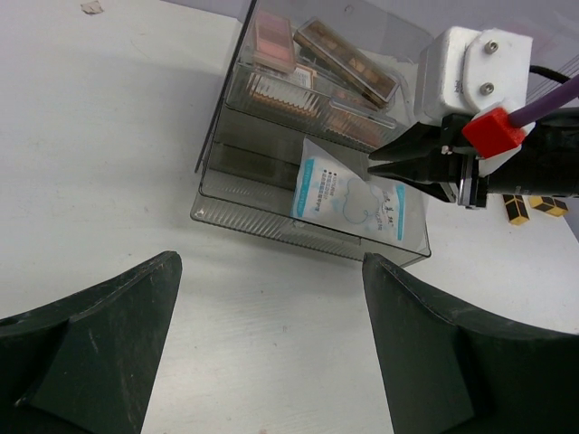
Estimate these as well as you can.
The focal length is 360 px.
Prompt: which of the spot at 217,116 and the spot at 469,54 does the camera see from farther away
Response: the spot at 217,116

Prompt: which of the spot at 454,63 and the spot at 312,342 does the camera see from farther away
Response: the spot at 312,342

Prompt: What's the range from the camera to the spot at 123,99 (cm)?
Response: 42.2 centimetres

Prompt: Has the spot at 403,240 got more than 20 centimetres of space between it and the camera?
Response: yes

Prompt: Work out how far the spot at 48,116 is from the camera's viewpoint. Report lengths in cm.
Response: 37.6 centimetres

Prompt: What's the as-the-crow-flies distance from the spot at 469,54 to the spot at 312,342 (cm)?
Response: 30.3 centimetres

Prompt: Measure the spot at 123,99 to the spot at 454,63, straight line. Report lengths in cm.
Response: 38.1 centimetres

